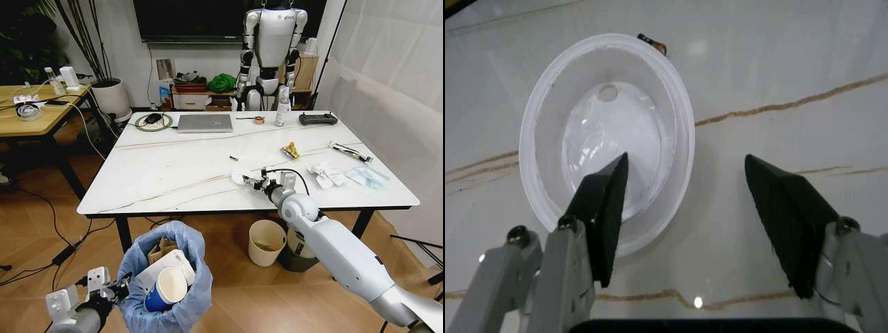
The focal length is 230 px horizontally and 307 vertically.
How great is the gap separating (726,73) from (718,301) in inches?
5.28

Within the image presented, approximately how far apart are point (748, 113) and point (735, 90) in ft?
0.073

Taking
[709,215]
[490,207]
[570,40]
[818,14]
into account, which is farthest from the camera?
[570,40]

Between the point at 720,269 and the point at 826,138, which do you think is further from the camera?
the point at 826,138

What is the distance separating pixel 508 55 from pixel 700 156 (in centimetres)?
30.6

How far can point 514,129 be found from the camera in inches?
7.85

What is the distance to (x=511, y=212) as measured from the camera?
0.147m

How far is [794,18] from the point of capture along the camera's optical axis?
20.6 cm

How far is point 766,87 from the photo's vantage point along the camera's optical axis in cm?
16.2

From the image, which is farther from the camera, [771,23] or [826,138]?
[771,23]

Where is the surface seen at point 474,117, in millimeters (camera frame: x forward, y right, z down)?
(229, -193, -39)

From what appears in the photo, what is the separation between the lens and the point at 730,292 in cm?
9.6

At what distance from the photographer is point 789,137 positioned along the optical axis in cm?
13.4

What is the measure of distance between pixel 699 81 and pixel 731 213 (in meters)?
0.097

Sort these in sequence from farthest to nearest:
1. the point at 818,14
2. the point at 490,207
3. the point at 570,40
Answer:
the point at 570,40 > the point at 818,14 > the point at 490,207

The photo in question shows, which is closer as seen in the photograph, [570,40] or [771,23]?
[771,23]

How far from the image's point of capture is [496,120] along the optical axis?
0.215 metres

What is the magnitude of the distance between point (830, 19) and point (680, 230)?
0.649 feet

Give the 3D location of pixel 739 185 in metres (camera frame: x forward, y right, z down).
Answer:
(0.123, 0.042, 0.008)

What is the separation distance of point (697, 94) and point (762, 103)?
0.154ft

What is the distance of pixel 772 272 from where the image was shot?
0.097 meters

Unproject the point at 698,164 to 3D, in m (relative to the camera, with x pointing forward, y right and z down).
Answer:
(0.137, 0.022, -0.002)

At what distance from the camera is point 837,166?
0.383 ft
